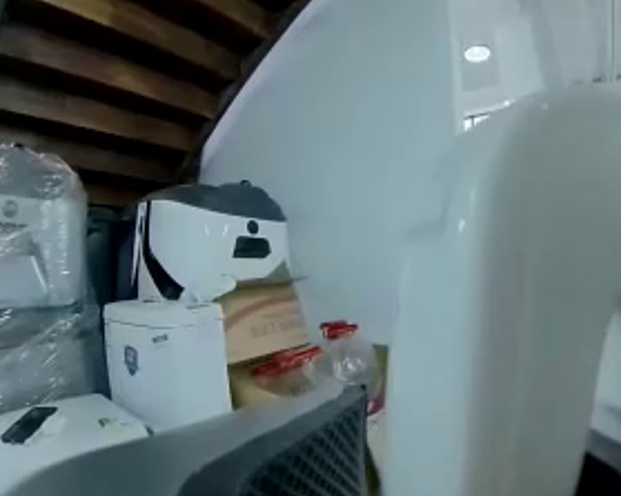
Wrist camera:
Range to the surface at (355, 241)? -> about 135.9 cm
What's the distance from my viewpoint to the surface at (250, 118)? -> about 196.3 cm
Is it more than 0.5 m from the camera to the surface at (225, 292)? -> yep
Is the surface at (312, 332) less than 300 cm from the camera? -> yep
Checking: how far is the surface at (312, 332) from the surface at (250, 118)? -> about 126.2 cm
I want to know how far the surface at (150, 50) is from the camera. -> about 159.2 cm
